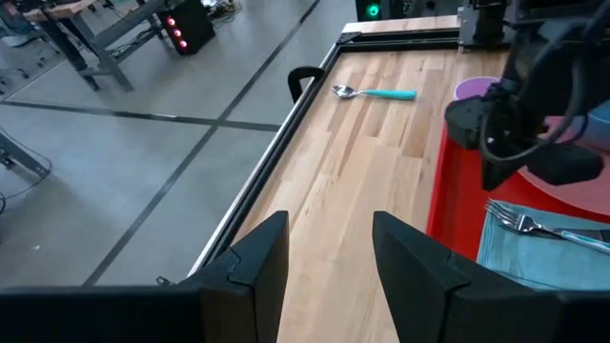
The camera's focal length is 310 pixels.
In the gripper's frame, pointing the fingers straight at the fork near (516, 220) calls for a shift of 27.7 cm to the right and 14.9 cm down.
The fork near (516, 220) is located 41.9 cm from the end effector's fingertips.
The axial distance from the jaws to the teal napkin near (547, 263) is 22.2 cm.
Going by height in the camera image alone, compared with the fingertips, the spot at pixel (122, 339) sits lower.
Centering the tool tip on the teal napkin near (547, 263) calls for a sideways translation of 28.7 cm to the right.
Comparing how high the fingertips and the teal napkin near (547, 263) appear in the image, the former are higher.
